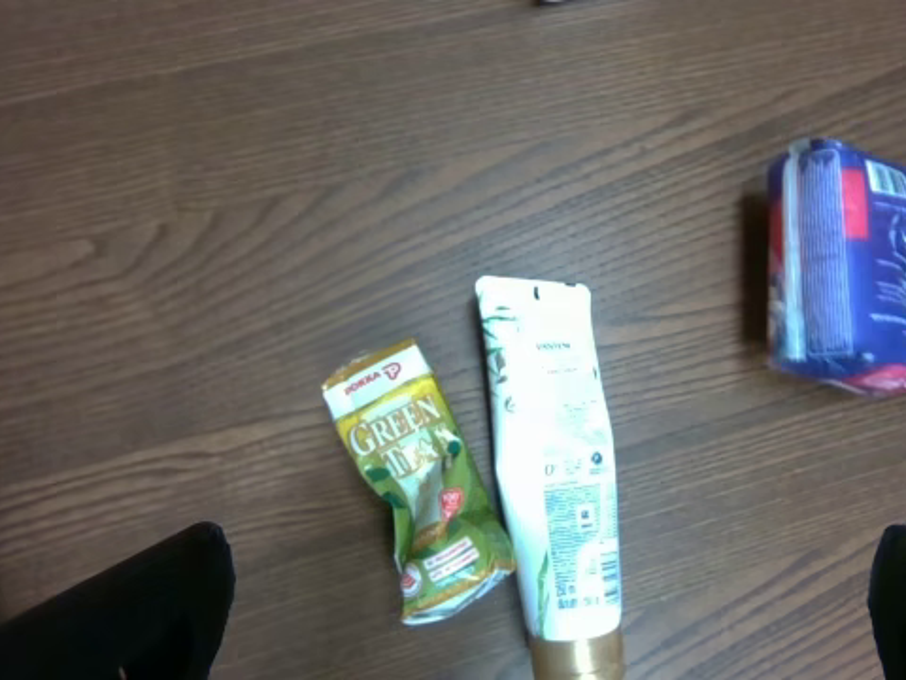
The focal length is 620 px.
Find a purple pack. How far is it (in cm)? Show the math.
Pixel: (876, 223)
Edge pixels: (882, 160), (884, 392)
Span in the image = sqrt((884 - 882)**2 + (392 - 160)**2) = 232 px
True span ~ 12.6 cm
Depth = focal length * true span / span in the image = 620 * 12.6 / 232 = 33.7 cm
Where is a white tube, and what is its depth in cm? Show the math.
Pixel: (553, 446)
Edge pixels: (499, 483), (613, 470)
Span in the image = sqrt((613 - 499)**2 + (483 - 470)**2) = 115 px
True span ~ 5.9 cm
Depth = focal length * true span / span in the image = 620 * 5.9 / 115 = 31.8 cm
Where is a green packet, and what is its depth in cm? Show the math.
Pixel: (453, 556)
Edge pixels: (375, 354), (465, 604)
Span in the image = sqrt((465 - 375)**2 + (604 - 354)**2) = 266 px
True span ~ 12.7 cm
Depth = focal length * true span / span in the image = 620 * 12.7 / 266 = 29.6 cm
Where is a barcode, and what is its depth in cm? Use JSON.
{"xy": [886, 178], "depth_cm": 33.0}
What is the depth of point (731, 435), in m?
0.367
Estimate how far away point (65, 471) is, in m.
0.318
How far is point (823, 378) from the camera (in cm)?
33.2
